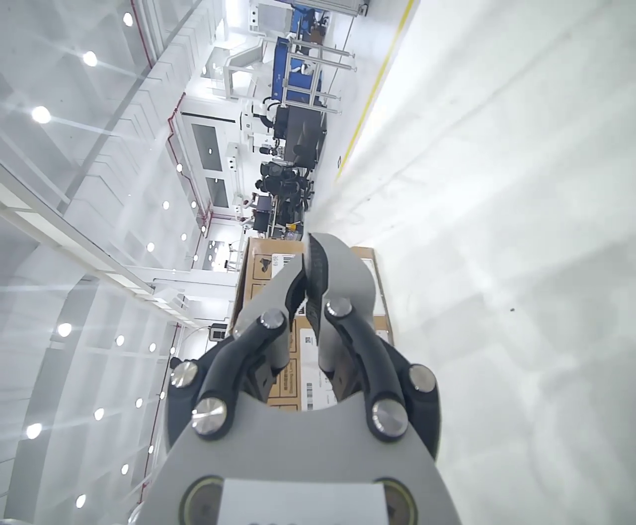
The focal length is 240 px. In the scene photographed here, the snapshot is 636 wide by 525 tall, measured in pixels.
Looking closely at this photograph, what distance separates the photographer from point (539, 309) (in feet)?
0.36

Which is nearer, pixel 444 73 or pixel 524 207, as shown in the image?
pixel 524 207

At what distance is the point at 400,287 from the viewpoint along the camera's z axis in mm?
240

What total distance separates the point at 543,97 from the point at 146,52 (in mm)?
6219

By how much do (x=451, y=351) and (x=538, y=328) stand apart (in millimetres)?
67

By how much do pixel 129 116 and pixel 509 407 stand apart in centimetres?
531.5

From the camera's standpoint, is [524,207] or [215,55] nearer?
[524,207]

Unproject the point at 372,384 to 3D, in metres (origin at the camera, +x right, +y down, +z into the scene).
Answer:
(0.017, 0.034, 0.061)

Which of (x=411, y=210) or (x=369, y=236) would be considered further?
(x=369, y=236)

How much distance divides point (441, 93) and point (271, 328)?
0.769 feet

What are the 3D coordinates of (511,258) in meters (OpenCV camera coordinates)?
(0.117, 0.002, 0.128)

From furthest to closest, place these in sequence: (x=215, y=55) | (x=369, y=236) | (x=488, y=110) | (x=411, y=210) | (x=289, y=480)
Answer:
(x=215, y=55) → (x=369, y=236) → (x=411, y=210) → (x=488, y=110) → (x=289, y=480)

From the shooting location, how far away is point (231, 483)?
0.04 meters

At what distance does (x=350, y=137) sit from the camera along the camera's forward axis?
2658mm

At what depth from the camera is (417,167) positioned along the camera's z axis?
223 mm

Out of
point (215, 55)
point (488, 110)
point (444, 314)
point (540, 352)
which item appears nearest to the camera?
point (540, 352)

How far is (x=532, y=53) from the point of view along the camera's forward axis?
0.373 feet

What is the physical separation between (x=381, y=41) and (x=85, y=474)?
7.57 metres

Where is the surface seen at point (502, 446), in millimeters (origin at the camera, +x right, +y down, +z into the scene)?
(112, 109, 121)

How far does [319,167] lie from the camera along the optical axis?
177.25 inches

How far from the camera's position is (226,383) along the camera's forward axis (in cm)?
6.4

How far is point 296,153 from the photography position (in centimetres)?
438.6

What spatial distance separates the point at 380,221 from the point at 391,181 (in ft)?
0.16
